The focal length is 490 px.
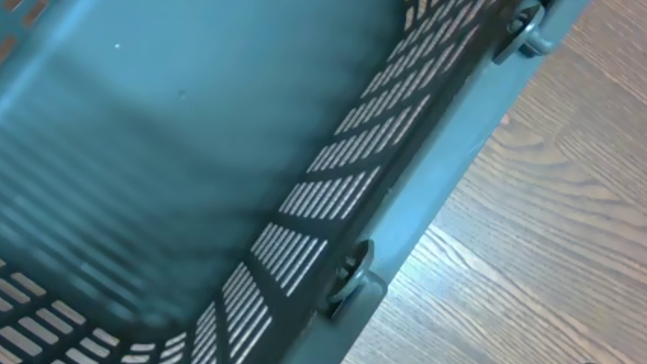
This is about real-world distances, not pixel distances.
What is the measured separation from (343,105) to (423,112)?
0.776ft

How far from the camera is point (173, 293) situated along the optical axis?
0.40 m

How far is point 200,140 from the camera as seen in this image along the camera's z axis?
416 mm

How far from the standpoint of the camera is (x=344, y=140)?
357mm

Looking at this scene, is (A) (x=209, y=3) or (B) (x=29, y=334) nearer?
(B) (x=29, y=334)

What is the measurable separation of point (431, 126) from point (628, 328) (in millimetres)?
404

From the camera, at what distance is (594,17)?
491 millimetres

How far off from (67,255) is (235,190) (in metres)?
0.15

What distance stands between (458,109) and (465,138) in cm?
1.1

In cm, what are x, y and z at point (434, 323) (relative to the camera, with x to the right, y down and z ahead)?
(9.9, 12.7, 43.7)

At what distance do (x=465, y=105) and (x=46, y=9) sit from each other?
36.8 cm

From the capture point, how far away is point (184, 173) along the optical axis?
1.350 ft

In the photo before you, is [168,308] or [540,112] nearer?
[168,308]

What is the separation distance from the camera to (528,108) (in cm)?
47.1

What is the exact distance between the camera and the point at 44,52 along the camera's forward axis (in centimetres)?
40.3

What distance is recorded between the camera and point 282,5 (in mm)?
437

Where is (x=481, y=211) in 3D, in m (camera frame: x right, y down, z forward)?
(0.143, 0.027, 0.454)

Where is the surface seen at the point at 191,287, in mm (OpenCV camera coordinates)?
(-111, 88, 404)

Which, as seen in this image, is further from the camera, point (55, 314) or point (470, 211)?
point (470, 211)

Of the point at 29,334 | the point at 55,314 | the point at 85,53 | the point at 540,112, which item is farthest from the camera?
the point at 540,112

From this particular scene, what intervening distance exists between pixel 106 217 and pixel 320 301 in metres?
0.29

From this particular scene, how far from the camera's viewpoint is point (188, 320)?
399 millimetres

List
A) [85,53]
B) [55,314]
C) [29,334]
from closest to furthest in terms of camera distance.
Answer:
[29,334]
[55,314]
[85,53]
